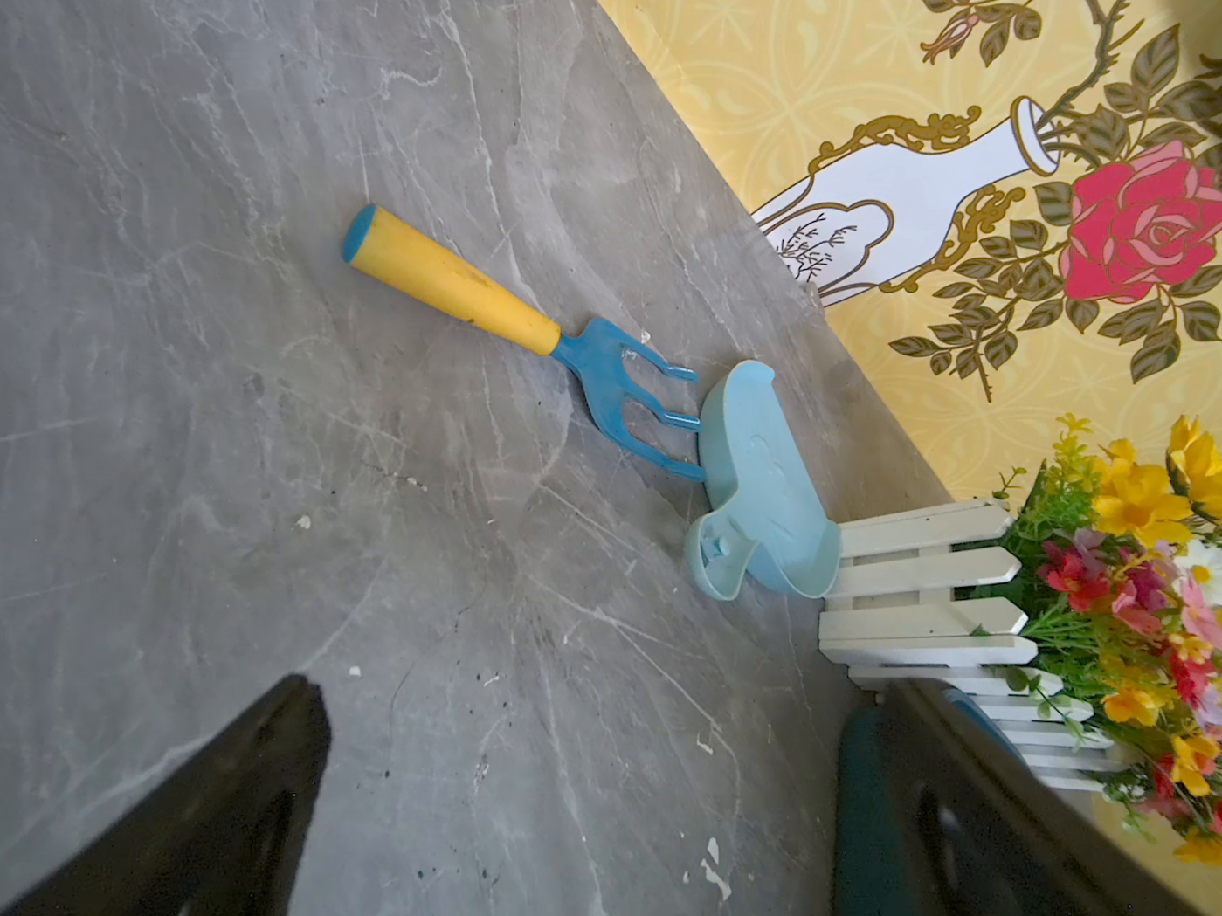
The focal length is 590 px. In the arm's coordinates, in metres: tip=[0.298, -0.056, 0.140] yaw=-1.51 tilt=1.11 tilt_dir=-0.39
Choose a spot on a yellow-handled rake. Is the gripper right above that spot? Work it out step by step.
Yellow-handled rake: at (388, 251)
Going straight down, the gripper lands at: (310, 705)
Gap right in the picture ≈ -0.009 m (as if seen from straight overhead; perspective puts the point's pixel right of the landing spot)
Gap up in the picture ≈ 0.151 m
Picture right, in the arm's axes = (cos(yaw), sin(yaw)) = (cos(-1.51), sin(-1.51)) = (0.061, -0.998)
Picture up, in the arm's axes = (-sin(yaw), cos(yaw)) = (0.998, 0.061)
Move = gap right · picture right + gap up · picture up = -0.009 · (0.061, -0.998) + 0.151 · (0.998, 0.061) = (0.150, 0.018) m
Goal = tip + move = (0.298, -0.056) + (0.150, 0.018) = (0.448, -0.038) m
Length of the move = √(0.150² + 0.018²) = 0.151 m
Lined up (within 0.02 m)? 0.151 ≥ 0.02, so no
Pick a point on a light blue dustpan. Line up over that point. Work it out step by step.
Light blue dustpan: at (755, 506)
Going straight down, the gripper lands at: (310, 705)
Gap right in the picture ≈ 0.259 m
Gap up in the picture ≈ 0.106 m
Picture right, in the arm's axes = (cos(yaw), sin(yaw)) = (cos(-1.51), sin(-1.51)) = (0.061, -0.998)
Picture up, in the arm's axes = (-sin(yaw), cos(yaw)) = (0.998, 0.061)
Move = gap right · picture right + gap up · picture up = 0.259 · (0.061, -0.998) + 0.106 · (0.998, 0.061) = (0.122, -0.252) m
Goal = tip + move = (0.298, -0.056) + (0.122, -0.252) = (0.420, -0.308) m
Length of the move = √(0.122² + (-0.252)²) = 0.280 m
Lined up before moving (within 0.02 m)? 0.280 ≥ 0.02, so no
